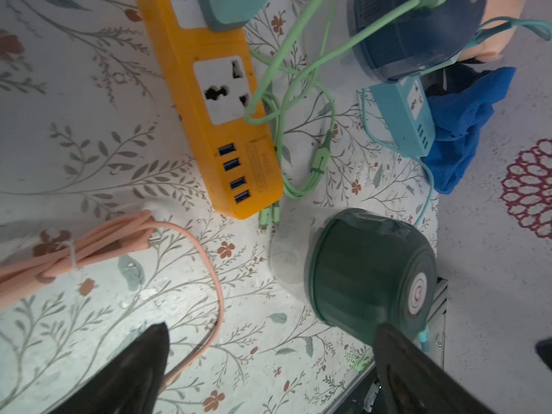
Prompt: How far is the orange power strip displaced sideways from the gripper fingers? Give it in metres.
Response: Left: 0.040 m

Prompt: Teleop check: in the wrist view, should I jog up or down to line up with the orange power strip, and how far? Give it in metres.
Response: Up: 0.098 m

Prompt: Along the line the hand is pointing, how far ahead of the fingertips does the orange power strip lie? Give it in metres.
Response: 0.089 m

